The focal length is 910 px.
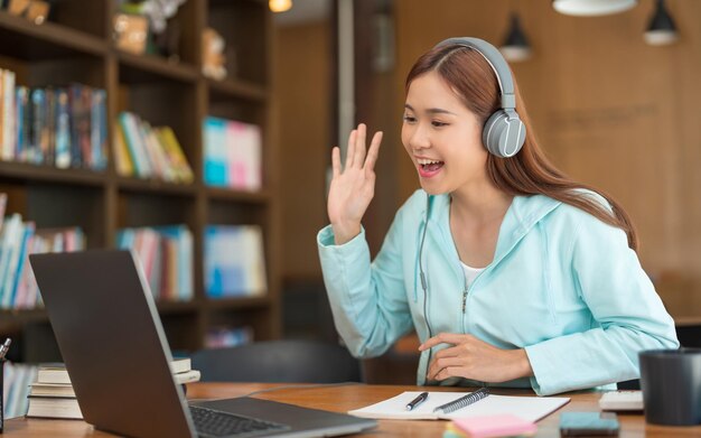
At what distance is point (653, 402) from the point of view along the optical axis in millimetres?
1199

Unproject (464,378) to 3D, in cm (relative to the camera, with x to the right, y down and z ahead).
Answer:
(21, 29, 167)

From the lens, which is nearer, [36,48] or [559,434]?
[559,434]

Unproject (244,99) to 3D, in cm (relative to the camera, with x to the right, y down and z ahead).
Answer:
(-48, -54, 408)

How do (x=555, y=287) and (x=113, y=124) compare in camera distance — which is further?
(x=113, y=124)

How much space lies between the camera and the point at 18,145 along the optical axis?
9.50 ft

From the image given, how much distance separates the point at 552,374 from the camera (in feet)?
4.98

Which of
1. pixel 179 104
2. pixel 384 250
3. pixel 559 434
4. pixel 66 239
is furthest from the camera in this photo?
pixel 179 104

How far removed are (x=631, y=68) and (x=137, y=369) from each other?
511 cm

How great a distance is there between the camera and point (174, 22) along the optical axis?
372 cm

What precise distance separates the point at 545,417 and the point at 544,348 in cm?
27

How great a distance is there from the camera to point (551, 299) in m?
1.67

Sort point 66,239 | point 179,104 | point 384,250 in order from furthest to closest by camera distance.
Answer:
point 179,104
point 66,239
point 384,250

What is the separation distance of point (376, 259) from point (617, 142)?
4.15 m

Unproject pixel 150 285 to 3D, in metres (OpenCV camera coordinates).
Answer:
(-0.77, 0.25, 3.48)

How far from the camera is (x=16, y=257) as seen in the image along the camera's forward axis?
285cm

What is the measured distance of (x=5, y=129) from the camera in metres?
2.84

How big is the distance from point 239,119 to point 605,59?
2.74 metres

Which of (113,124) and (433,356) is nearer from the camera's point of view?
(433,356)

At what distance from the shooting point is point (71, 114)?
3.08 metres

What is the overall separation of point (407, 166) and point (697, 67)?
197cm

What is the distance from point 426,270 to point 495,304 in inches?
7.2

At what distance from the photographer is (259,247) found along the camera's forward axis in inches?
161
